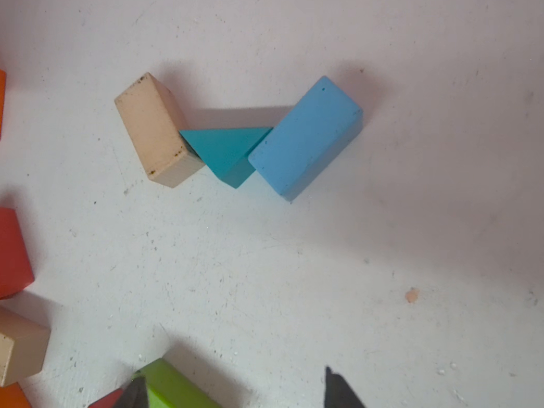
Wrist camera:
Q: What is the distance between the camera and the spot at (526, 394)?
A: 179 mm.
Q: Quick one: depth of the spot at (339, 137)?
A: 181 mm.
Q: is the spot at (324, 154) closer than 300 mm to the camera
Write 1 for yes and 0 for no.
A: 1
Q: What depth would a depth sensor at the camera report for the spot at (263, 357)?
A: 206 mm.
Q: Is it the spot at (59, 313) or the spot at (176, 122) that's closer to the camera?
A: The spot at (176, 122).
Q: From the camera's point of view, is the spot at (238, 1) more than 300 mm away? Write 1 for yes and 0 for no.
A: 0
